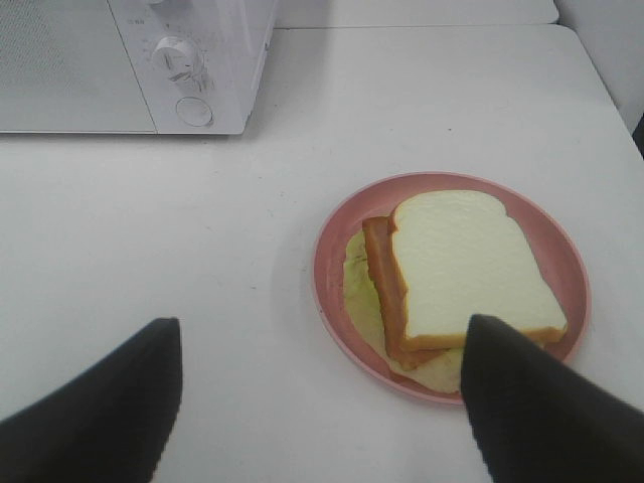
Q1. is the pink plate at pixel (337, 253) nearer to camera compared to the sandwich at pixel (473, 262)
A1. nope

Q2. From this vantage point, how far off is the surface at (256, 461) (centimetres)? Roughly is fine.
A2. 33

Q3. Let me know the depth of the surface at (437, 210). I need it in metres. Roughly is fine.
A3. 0.40

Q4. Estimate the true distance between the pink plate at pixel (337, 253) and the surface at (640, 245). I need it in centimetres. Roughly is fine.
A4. 26

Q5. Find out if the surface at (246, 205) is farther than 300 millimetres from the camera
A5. yep

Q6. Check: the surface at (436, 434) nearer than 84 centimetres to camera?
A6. yep

